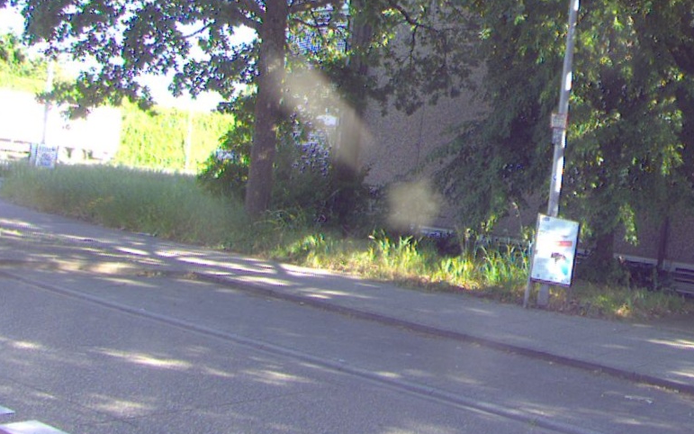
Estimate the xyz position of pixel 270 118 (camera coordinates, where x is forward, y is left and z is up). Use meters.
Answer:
(17.09, 1.34, 1.76)

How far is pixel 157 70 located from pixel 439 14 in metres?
6.43

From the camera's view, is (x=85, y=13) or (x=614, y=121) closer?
(x=614, y=121)

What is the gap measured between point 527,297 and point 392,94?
11.2 metres

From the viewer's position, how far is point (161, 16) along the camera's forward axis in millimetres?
18087

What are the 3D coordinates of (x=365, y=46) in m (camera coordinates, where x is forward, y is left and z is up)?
(21.44, -0.48, 3.91)

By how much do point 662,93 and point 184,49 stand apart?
10652 millimetres

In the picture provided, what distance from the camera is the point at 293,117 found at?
23.8m

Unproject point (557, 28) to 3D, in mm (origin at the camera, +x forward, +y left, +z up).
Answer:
(13263, -3215, 2783)

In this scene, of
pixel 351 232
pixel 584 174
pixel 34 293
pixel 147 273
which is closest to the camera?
pixel 34 293

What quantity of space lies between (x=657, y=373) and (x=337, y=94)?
53.1 ft

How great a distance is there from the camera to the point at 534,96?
45.9 ft

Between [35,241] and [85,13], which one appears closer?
[35,241]

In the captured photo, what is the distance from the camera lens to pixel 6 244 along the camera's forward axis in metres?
13.6

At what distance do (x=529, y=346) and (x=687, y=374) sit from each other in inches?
65.6

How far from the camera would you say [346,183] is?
1958 centimetres

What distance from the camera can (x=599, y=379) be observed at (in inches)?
322

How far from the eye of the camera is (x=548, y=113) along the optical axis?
45.8 ft

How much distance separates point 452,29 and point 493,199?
11.0m

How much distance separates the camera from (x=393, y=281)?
13.4 m

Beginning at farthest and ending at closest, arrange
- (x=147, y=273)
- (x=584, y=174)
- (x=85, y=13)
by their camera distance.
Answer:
(x=85, y=13) > (x=584, y=174) > (x=147, y=273)

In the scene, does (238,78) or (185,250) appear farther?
(238,78)

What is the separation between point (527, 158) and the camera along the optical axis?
14.8 meters
